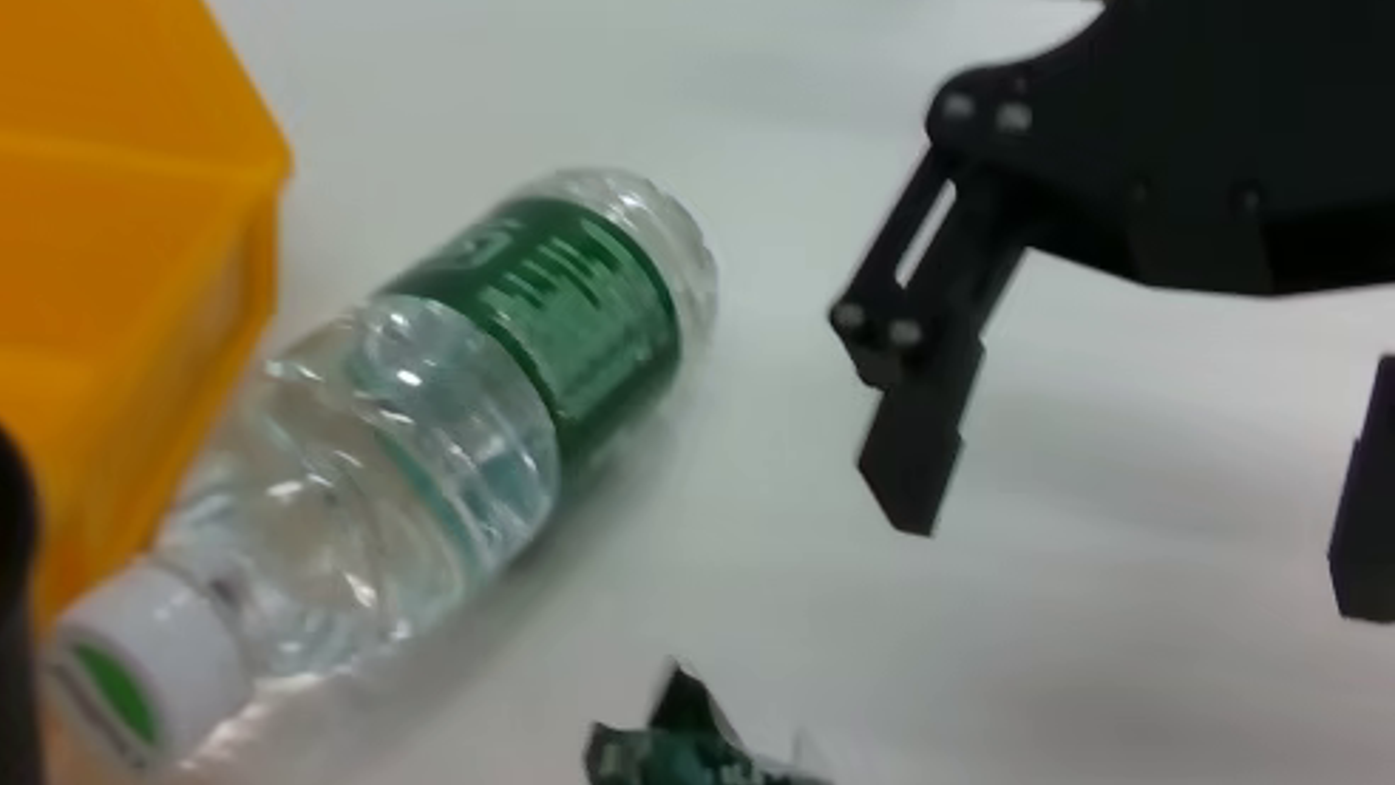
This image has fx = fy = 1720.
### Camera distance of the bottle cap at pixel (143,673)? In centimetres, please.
About 27.6cm.

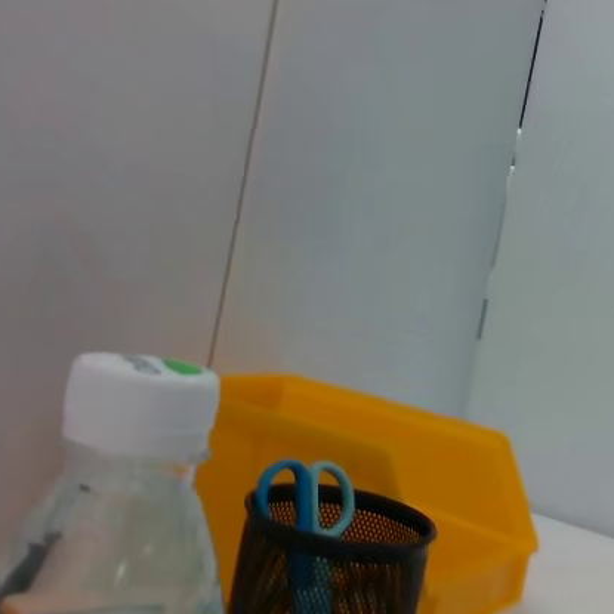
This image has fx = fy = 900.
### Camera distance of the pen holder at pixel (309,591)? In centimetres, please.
About 35.0cm.

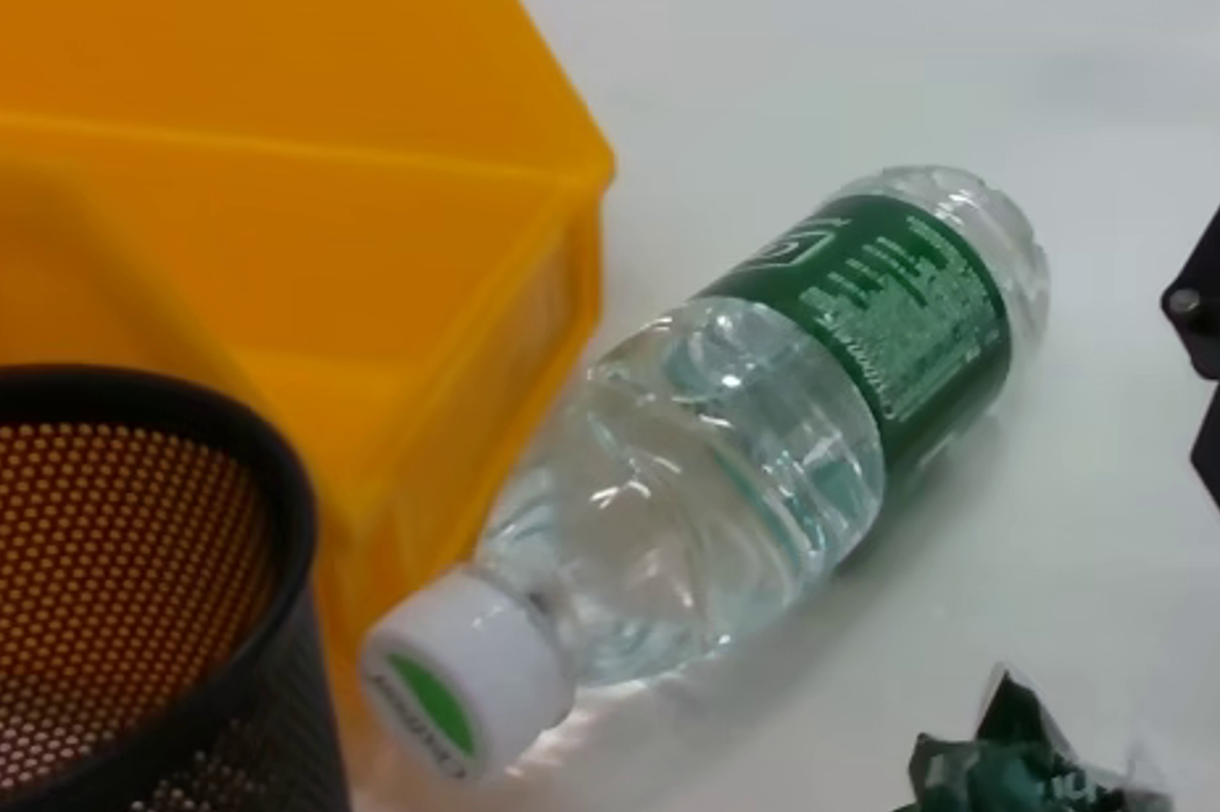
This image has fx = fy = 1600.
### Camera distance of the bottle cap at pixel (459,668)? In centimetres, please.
About 25.2cm.

